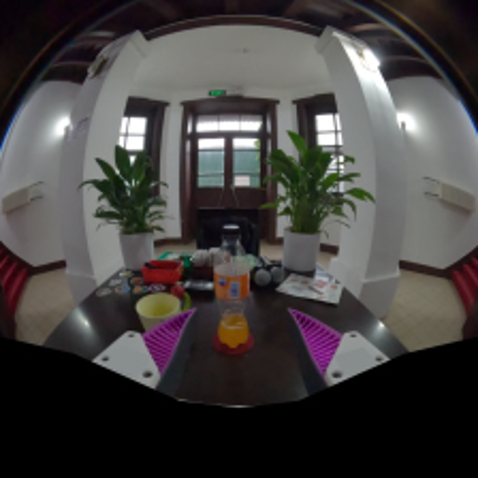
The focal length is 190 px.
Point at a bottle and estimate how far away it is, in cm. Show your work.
Position in the image: (231, 267)
Opposite edges: (216, 285), (248, 285)
Size in pixels = 248 - 216 = 32 px
True size ≈ 5.3 cm
Depth = focal length · true size / size in pixels = 190 · 5.3 / 32 = 31.5 cm
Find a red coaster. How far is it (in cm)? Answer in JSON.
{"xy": [242, 348], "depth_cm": 32.9}
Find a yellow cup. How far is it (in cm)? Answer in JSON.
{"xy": [152, 310], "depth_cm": 35.4}
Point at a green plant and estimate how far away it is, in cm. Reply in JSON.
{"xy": [310, 197], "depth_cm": 70.4}
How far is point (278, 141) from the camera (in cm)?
310.3
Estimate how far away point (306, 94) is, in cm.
257.8
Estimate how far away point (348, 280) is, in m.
1.265
